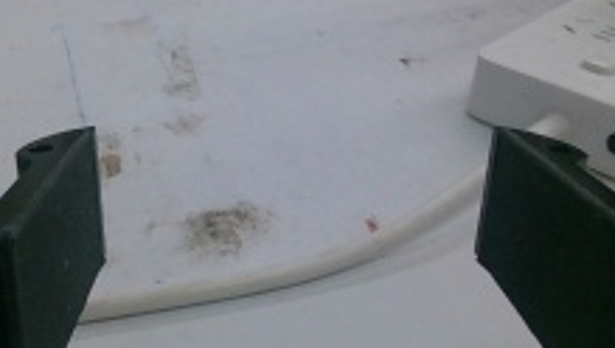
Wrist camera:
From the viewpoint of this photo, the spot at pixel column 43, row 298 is 3 in away.
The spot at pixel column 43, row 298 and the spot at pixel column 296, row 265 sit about 5 in from each other.
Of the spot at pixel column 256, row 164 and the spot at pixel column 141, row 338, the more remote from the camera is the spot at pixel column 256, row 164.
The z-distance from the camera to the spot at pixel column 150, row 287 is 8 in.
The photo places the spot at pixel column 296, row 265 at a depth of 8 in.
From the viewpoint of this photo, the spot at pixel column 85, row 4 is 16 in away.
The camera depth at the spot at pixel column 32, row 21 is 15 in.
